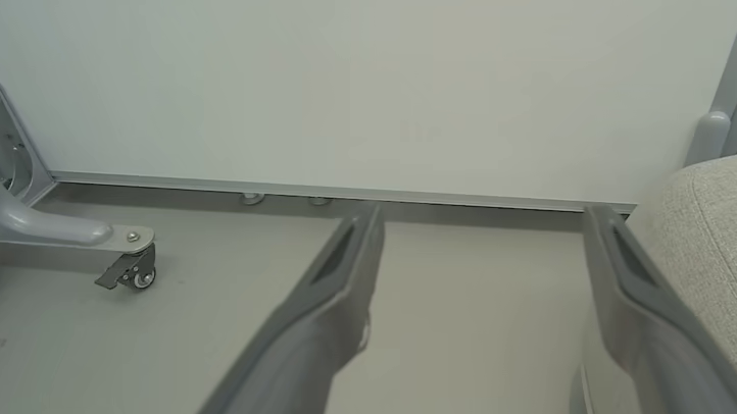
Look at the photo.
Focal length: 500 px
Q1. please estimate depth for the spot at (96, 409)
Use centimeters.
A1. roughly 61.5 centimeters

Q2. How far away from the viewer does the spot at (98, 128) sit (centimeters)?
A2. roughly 76.2 centimeters

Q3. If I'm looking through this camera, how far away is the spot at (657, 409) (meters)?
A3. roughly 0.066 meters

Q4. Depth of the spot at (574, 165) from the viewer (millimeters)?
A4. roughly 638 millimeters

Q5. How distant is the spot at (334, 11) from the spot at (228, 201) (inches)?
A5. roughly 16.1 inches

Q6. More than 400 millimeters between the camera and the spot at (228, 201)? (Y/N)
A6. Y

